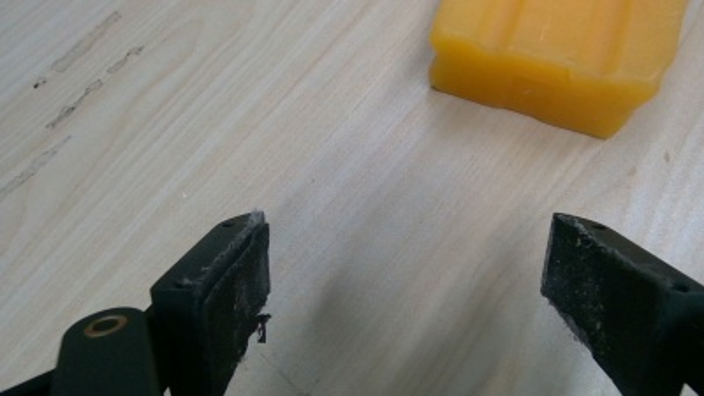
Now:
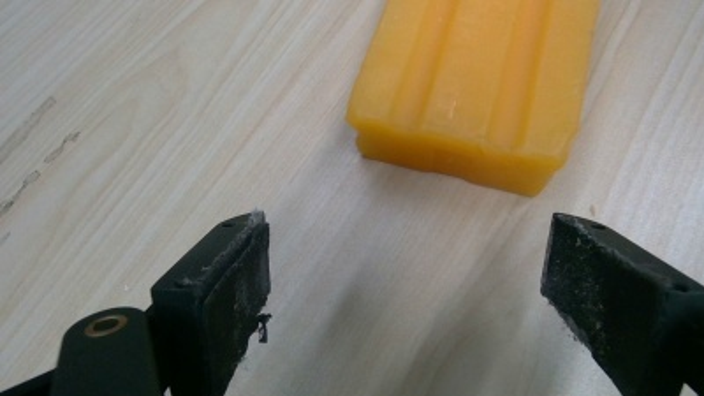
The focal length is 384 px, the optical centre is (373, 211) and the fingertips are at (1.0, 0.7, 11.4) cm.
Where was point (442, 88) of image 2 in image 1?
[534, 4]
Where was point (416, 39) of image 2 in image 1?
out of view
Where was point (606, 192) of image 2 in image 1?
[683, 139]
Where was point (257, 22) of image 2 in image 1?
out of view
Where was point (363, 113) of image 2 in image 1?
[449, 30]
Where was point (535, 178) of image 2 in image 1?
[617, 114]
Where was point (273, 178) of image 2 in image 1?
[339, 103]
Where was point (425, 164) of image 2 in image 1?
[497, 98]
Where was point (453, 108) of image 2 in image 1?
[543, 30]
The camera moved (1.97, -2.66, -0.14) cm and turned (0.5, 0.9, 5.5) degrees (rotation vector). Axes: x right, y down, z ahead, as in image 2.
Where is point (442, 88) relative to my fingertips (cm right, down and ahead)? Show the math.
In image 1: (534, 4)
Lens distortion: small
With the camera's turn undone = (534, 4) rotated by (-0.5, -0.9, -5.5) degrees = (506, -4)
Disparity in y = -4 - 88 = -92 px
Pixels from centre = -4 - 211 = -215 px
Depth = (focal length * move down - pixels from centre * move ahead) / disparity = (384 * (-2.66) - (-215) * (-0.14)) / (-92) = (-1021.44 - 30.1) / (-92) = -1051.54 / (-92) = 11.4 cm
Right of the camera = (x - centre x) * depth / focal length = (442 - 373) * 11.4 / 384 = 2.0 cm
Down from the camera = (y - centre y) * depth / focal length = (88 - 211) * 11.4 / 384 = -3.7 cm
Offset = (right, down, depth) - fingertips = (2.0, -3.7, 11.4) - (1.0, 0.7, 11.4) = (1.0, -4.4, 0.0) cm
Between the fingers? no
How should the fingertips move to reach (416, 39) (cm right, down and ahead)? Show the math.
In image 1: out of view, so can't triangulate
Depth by eye: about 12.8 cm
Right of the camera = (x - centre x) * depth / focal length = (416 - 373) * 12.8 / 384 = 1.4 cm
Down from the camera = (y - centre y) * depth / focal length = (39 - 211) * 12.8 / 384 = -5.7 cm
Offset = (right, down, depth) - fingertips = (1.4, -5.7, 12.8) - (1.0, 0.7, 11.4) = (0.4, -6.4, 1.4) cm
Between the fingers? no
